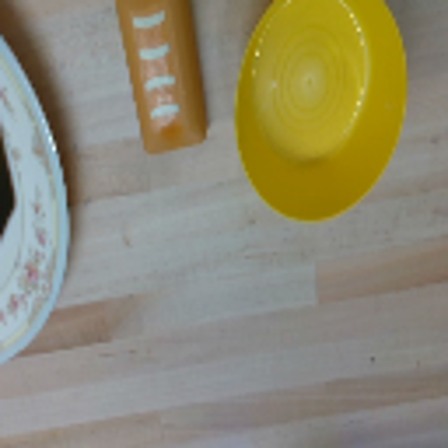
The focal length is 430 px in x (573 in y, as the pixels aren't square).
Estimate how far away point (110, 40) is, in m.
0.33
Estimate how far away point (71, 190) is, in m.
0.37
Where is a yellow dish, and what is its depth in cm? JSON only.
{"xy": [320, 99], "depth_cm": 34.5}
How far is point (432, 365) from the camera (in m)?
0.42
